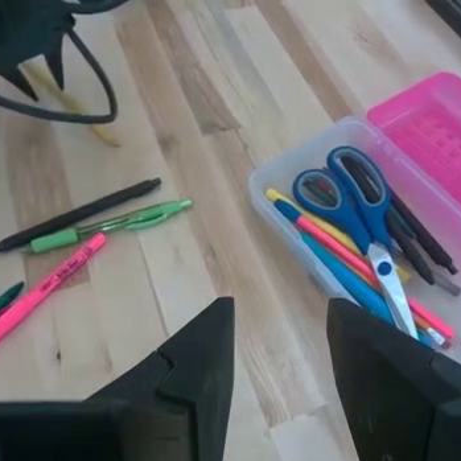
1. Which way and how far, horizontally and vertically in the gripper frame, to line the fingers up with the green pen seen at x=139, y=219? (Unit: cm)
Move the gripper 9.6 centimetres left and 5.4 centimetres down.
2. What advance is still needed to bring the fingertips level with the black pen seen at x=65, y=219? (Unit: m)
0.238 metres forward.
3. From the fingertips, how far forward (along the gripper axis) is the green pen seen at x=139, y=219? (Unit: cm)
I'd say 24.4 centimetres.
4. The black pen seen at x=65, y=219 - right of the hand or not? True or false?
False
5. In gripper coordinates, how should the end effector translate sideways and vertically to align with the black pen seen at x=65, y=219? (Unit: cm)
To line the gripper up with the black pen seen at x=65, y=219 in its own frame, it should move 15.5 centimetres left and 5.2 centimetres down.
